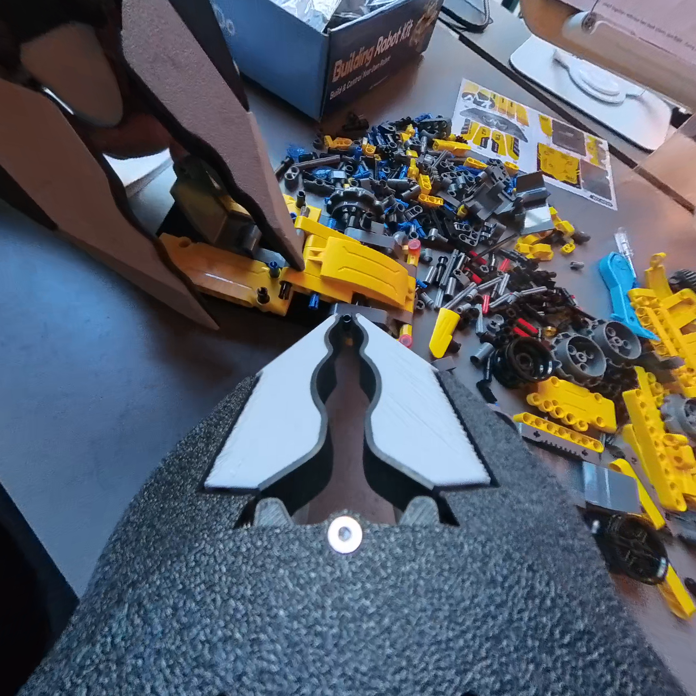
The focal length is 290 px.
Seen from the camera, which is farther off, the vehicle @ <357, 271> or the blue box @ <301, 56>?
The blue box.
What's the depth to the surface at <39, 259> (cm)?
The depth is 16.4cm.
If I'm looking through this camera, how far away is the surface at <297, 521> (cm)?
The surface at <297, 521> sits about 14.0cm away.
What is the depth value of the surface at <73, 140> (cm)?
It's 9.8cm away.
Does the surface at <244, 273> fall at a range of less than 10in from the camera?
yep
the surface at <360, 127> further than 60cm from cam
nope
